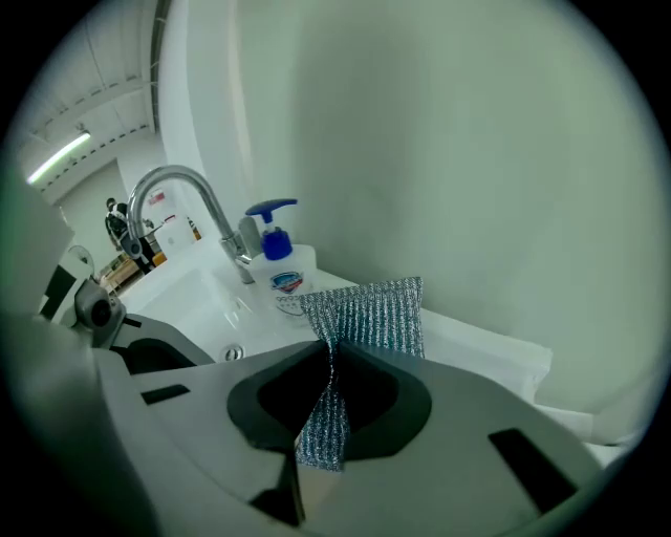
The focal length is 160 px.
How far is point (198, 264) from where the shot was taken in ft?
1.46

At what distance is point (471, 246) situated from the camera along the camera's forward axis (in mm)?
194

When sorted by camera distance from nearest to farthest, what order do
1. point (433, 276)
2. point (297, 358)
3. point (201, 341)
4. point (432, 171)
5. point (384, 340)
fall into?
point (297, 358) < point (384, 340) < point (432, 171) < point (433, 276) < point (201, 341)

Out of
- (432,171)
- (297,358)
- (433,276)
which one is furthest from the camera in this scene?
(433,276)

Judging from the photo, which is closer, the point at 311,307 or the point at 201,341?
the point at 311,307

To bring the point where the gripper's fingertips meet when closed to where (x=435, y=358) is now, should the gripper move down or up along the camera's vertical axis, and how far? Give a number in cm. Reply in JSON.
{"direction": "down", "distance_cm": 5.4}

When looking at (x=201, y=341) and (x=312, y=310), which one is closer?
(x=312, y=310)

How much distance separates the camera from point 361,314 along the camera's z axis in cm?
11.7

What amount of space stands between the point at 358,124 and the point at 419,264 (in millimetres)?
265

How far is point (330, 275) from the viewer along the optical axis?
249 millimetres

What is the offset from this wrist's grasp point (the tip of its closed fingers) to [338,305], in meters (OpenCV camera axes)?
(0.010, -0.021, 0.015)

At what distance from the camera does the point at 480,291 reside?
209 mm

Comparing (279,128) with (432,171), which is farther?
(279,128)

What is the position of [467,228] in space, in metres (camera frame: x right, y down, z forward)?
(0.192, -0.054, 0.188)

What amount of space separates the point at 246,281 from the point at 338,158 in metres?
0.31

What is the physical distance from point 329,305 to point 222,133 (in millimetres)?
607

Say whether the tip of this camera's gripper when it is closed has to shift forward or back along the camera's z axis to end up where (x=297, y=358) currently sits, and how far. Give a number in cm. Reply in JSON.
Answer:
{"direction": "back", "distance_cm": 2.9}

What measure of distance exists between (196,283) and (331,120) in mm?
597

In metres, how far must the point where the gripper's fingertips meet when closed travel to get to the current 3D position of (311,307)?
0.03

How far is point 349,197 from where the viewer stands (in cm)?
29.4

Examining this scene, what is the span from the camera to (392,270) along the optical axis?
314 millimetres

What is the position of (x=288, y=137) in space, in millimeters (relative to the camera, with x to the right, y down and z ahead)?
(-106, -295, 301)

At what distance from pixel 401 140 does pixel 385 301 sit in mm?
228

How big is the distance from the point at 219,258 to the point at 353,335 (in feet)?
1.63

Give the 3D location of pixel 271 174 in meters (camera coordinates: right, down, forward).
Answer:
(-0.186, -0.264, 0.407)

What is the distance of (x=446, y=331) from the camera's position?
14.9 centimetres

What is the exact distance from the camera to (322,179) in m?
0.31
